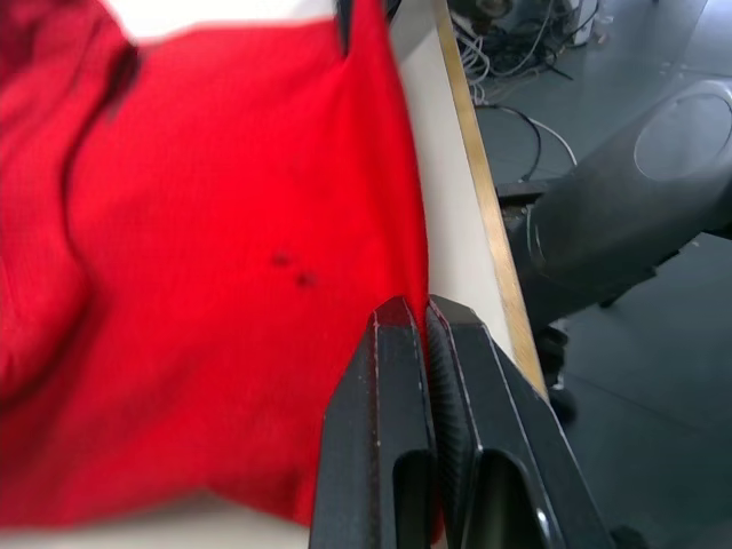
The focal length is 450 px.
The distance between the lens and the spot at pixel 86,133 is 17.3 cm.
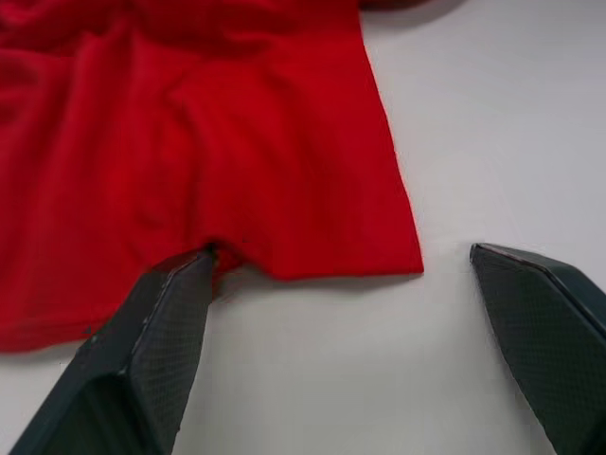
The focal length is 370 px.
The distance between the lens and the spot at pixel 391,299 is 10.1 cm.
